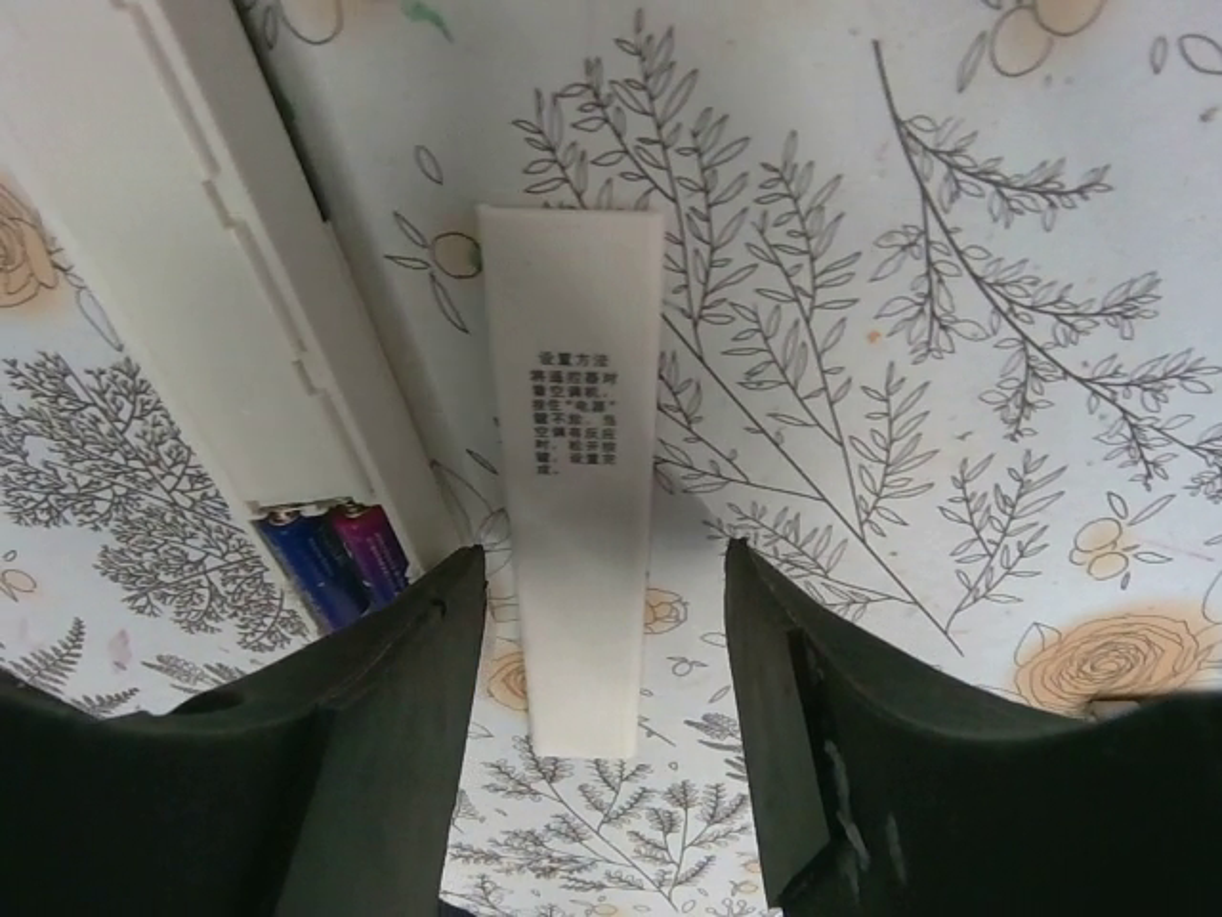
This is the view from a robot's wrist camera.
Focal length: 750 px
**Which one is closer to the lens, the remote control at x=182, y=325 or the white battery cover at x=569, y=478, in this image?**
remote control

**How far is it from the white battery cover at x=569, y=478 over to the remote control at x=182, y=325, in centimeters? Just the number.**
7.2

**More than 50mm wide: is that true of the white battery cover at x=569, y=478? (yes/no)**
no

